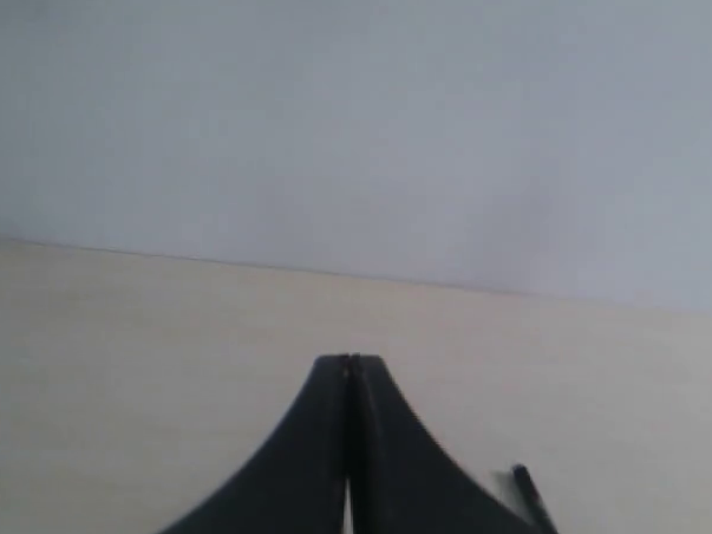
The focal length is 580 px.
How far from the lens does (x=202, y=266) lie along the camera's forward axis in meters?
0.799

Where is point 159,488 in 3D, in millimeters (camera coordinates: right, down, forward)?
(-172, 193, 519)

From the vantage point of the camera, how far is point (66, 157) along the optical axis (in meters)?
0.691

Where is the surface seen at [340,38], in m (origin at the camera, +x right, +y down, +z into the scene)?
(-0.017, -0.249, 0.627)

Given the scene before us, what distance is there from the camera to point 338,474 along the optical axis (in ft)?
0.256

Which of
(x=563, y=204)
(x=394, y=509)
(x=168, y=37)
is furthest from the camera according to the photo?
(x=563, y=204)

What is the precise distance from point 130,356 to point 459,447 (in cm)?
36.7

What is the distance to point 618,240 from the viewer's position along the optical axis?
2.709ft

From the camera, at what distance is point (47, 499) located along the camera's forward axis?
19.41 inches

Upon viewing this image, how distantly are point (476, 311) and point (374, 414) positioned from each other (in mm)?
763

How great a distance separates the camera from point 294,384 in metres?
0.650

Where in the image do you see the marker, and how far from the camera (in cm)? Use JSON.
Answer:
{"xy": [534, 500], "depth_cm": 57.5}

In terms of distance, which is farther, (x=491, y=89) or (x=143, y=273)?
(x=143, y=273)

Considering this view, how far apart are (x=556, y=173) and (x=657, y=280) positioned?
26.2 cm

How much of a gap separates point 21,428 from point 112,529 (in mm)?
142

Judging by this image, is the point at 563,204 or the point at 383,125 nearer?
the point at 383,125

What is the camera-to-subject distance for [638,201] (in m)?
0.788

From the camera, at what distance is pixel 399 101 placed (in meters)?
0.676
